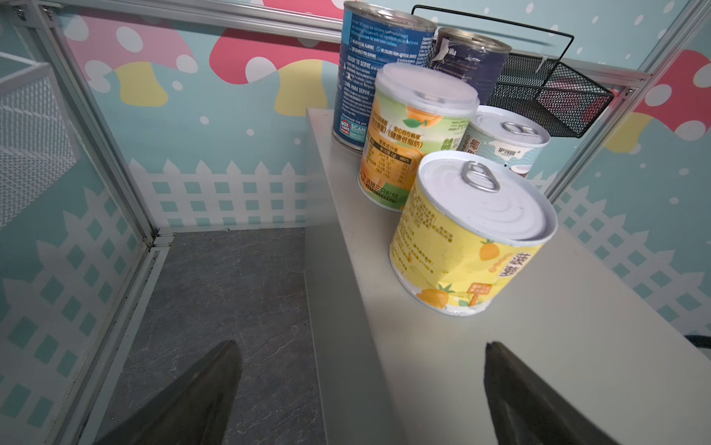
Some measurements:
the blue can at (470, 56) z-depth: 23.2 cm
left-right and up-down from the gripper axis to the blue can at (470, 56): Right by 10.6 cm; up by 10.7 cm
